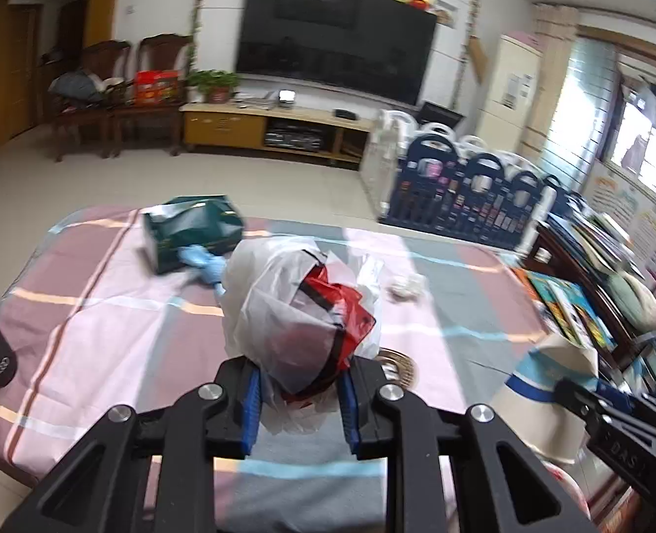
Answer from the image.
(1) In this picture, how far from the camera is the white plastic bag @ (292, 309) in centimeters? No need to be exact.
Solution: 9 cm.
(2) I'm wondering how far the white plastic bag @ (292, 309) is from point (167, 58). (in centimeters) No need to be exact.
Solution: 289 cm.
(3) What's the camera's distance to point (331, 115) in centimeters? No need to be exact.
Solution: 227 cm.
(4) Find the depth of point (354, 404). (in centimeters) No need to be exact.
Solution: 8 cm.
